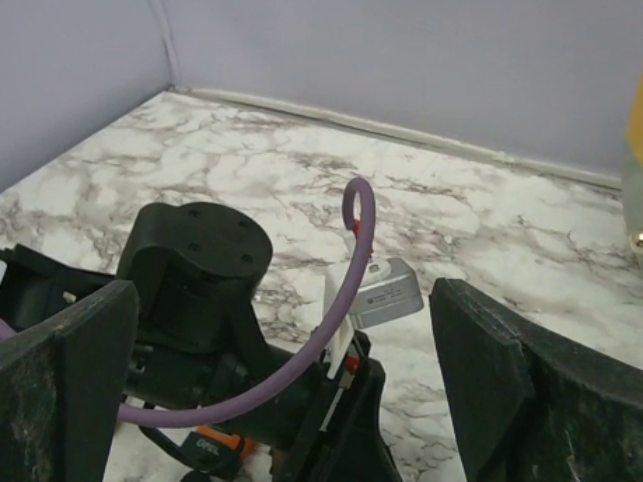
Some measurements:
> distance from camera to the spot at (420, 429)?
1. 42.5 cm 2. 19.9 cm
1. 42.5 cm
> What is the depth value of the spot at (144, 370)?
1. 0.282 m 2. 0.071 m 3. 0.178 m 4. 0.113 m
1. 0.282 m
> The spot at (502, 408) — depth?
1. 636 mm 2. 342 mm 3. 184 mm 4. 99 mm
4. 99 mm
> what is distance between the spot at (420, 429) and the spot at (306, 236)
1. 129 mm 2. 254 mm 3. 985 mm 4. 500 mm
2. 254 mm
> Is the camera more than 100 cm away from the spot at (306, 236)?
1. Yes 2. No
2. No
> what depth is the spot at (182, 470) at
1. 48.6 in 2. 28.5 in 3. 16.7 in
3. 16.7 in
